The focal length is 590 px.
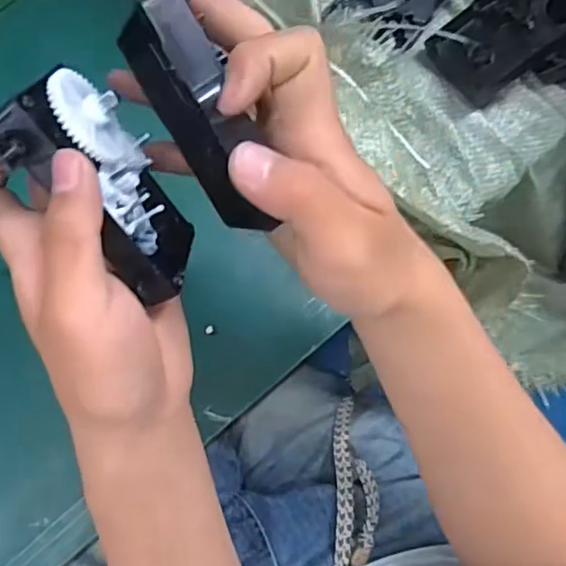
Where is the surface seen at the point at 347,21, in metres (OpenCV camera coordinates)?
(0.034, -0.160, 0.377)

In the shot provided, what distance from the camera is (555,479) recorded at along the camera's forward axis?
14.19 inches

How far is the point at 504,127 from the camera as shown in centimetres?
46.1

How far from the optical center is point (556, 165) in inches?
19.16

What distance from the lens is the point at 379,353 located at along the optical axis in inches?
12.81

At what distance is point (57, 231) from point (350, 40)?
25.4cm

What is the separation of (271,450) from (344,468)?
0.203 ft

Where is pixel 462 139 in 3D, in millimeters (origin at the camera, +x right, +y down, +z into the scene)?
(118, -99, 446)

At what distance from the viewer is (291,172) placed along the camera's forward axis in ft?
0.736

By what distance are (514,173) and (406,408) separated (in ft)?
0.663

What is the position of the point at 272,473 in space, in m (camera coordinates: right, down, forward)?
(-0.014, 0.155, 0.488)

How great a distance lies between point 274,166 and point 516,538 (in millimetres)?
264

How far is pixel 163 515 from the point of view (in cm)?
26.7

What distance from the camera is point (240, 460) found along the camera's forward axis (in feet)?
1.634

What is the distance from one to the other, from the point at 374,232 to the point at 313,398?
307 mm

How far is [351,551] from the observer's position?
437 mm

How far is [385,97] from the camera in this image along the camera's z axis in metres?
0.400
